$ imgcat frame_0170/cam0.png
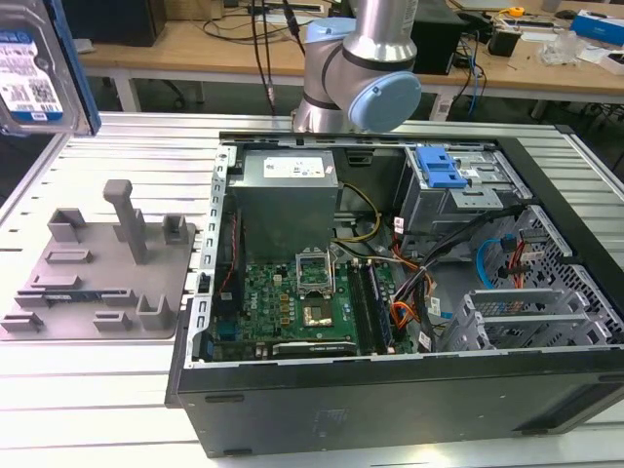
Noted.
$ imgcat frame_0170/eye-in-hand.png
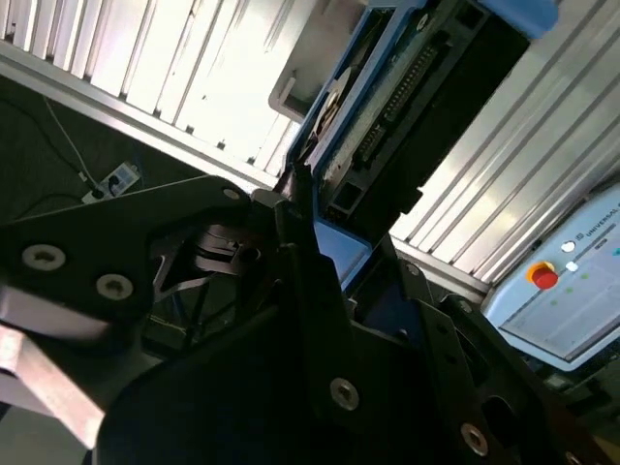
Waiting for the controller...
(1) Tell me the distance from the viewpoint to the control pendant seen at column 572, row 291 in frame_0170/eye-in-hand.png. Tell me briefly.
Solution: Around 0.545 meters.
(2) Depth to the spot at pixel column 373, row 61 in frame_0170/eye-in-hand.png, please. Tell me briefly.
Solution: Roughly 0.132 meters.
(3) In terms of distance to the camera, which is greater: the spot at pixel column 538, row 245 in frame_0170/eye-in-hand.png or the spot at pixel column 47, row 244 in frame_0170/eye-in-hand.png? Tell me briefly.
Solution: the spot at pixel column 538, row 245 in frame_0170/eye-in-hand.png
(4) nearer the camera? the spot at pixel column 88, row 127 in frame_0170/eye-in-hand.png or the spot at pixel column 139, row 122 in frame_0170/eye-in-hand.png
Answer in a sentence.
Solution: The spot at pixel column 139, row 122 in frame_0170/eye-in-hand.png is nearer.
